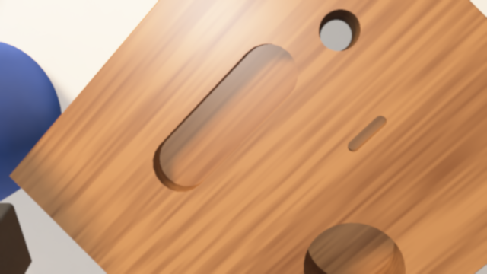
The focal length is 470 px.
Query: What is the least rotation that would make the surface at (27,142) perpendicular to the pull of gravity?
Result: 86 degrees
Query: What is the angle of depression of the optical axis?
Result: 76 degrees
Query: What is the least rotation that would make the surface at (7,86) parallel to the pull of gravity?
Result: 3 degrees
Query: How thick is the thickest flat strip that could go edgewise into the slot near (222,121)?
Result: 2.2 cm
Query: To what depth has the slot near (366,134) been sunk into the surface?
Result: 0.4 cm
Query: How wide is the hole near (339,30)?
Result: 1.4 cm
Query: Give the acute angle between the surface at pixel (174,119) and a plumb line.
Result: 90 degrees
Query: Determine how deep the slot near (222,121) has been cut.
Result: 0.8 cm
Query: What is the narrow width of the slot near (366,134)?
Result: 0.4 cm
